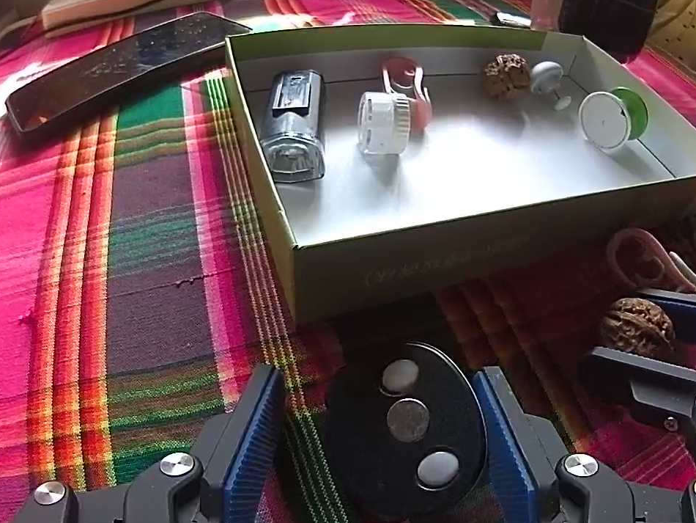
Relative to the phone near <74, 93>, is the camera's pointing error a rightward one?
yes
Cutting away the image from the top down, is the white cap near <383, 116> gone before the black round disc?
yes
Which of the white cap near <383, 116> or the phone would come nearer the other if slid leftward in the camera's view?
the white cap
Is `depth(the black round disc) - depth(the phone)` negative or positive?
negative
Would a stick that only spans the distance from the camera to the white cap near <383, 116> be long enough to touch the black round disc from the camera?
yes
